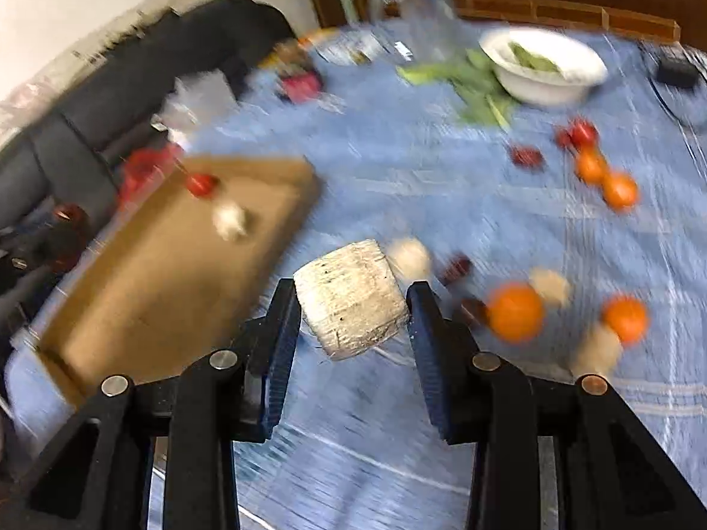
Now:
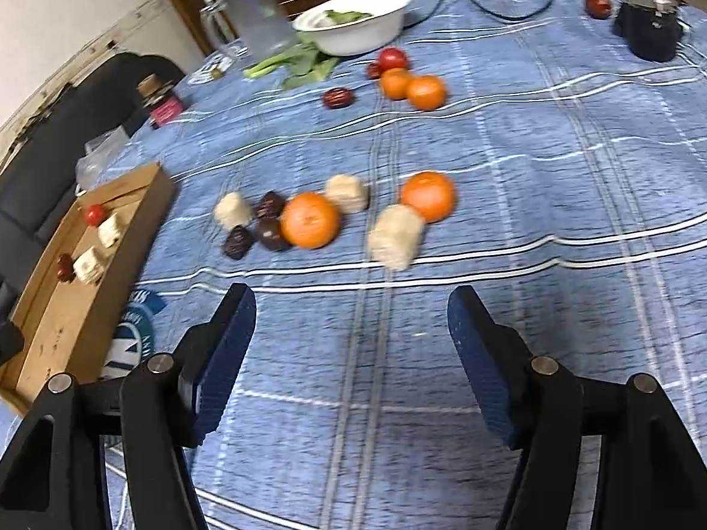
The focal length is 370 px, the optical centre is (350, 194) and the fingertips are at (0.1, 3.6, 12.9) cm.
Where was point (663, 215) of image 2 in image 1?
out of view
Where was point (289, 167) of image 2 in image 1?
[473, 224]
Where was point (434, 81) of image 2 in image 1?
[630, 183]
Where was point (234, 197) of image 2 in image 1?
[413, 242]
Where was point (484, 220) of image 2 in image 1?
[656, 354]
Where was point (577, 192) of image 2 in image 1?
out of view
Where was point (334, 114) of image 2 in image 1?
[522, 175]
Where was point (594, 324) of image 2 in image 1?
[705, 464]
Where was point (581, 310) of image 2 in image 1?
[701, 451]
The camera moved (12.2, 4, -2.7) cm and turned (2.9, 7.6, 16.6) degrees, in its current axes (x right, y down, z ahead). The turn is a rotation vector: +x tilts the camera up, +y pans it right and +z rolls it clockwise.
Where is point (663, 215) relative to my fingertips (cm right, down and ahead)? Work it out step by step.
Match in image 1: out of view, so can't triangulate
Depth ≈ 15.5 cm
Right of the camera ≈ 18.0 cm
Down from the camera ≈ 1.2 cm
From the fingertips = (right, down, depth) - fingertips = (18.0, 1.2, 15.5) - (0.1, 3.6, 12.9) = (17.9, -2.4, 2.6) cm
Would the fingertips close on that exact spot? no
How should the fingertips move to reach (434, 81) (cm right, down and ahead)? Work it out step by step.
Match in image 1: (630, 183)
Lens distortion: too large to triangulate
Depth ≈ 30.2 cm
Right of the camera ≈ 7.3 cm
Down from the camera ≈ -9.7 cm
From the fingertips = (right, down, depth) - fingertips = (7.3, -9.7, 30.2) - (0.1, 3.6, 12.9) = (7.2, -13.3, 17.3) cm
Would the fingertips close on that exact spot? no
